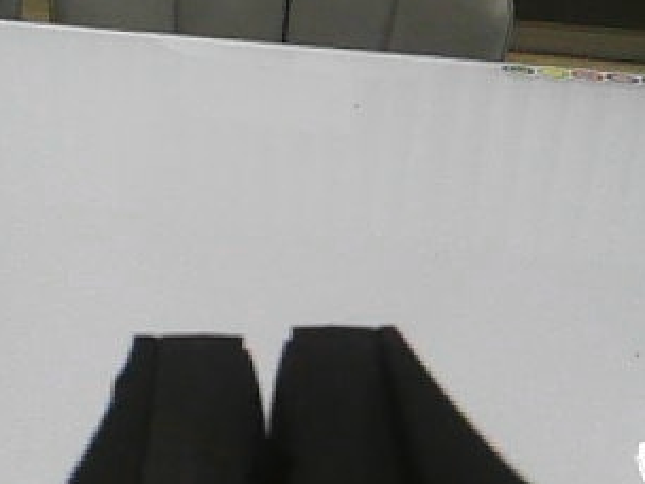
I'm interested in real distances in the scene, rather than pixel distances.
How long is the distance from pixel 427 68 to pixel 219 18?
1.208ft

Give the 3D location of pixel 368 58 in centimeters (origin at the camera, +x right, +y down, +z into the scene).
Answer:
(3.8, -14.9, 84.4)

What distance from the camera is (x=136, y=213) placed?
22.41 inches

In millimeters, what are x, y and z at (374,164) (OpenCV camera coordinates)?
(33, -49, 661)

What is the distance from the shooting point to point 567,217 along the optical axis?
619 mm

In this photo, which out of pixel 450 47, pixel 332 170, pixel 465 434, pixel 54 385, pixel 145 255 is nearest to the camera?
pixel 465 434

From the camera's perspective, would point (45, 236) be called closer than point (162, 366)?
No

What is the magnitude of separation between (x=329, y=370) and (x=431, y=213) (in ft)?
1.607

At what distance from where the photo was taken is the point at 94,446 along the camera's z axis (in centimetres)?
10.5

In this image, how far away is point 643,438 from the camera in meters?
0.444

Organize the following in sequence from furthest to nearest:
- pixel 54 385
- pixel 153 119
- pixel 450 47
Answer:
pixel 450 47 > pixel 153 119 > pixel 54 385

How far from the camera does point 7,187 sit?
0.583m

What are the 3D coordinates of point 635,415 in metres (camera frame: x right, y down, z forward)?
(0.128, 0.070, 0.457)

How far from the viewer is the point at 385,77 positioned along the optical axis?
2.659ft

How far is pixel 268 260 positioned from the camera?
53.9cm

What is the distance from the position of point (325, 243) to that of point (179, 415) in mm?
454

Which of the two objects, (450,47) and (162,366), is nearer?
(162,366)

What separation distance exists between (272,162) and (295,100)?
114 mm

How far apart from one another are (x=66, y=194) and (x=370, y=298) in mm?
187

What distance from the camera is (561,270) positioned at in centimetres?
56.1

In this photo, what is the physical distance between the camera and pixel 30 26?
842 millimetres

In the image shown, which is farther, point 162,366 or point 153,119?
point 153,119

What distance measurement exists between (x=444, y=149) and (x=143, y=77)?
233 mm
